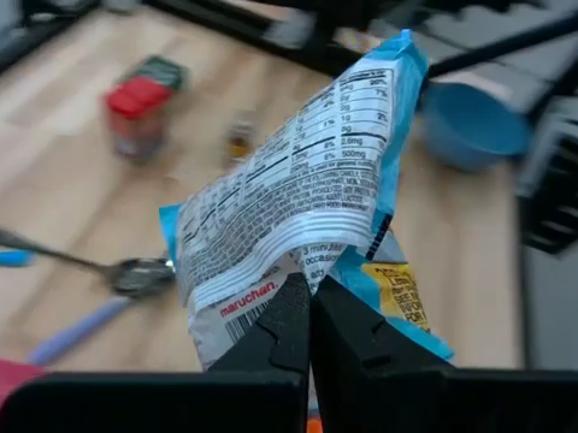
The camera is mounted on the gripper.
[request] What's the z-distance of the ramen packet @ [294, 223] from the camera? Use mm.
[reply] Approx. 113 millimetres
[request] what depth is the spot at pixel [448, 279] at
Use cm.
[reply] Approx. 48.6 centimetres
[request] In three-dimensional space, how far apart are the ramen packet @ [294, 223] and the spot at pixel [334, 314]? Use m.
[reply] Approx. 0.040 metres
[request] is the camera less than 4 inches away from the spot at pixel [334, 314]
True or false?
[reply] True
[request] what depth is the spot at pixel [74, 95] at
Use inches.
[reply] Approx. 20.2 inches
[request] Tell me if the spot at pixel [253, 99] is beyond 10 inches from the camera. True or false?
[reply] True
